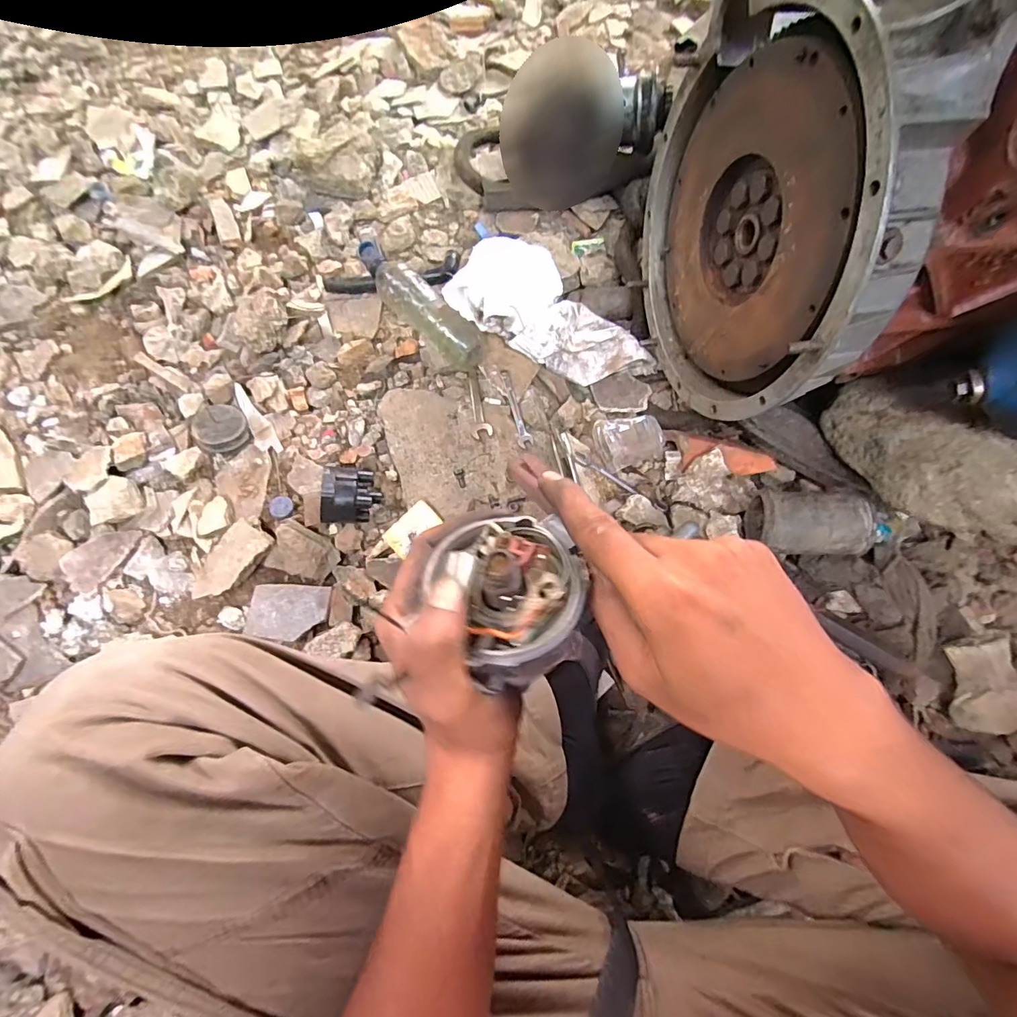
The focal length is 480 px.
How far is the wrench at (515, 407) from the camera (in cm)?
70.9
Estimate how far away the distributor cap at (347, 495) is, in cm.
64.2
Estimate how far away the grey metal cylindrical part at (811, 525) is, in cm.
61.4
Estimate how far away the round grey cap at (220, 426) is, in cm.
68.4
